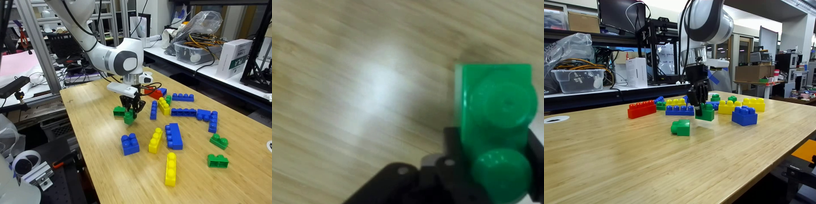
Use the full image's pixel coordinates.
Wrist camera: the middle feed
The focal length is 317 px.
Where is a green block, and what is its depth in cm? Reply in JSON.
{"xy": [501, 82], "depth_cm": 13.0}
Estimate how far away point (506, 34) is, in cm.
19.3
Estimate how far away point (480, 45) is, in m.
0.194
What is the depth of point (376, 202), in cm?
10.1
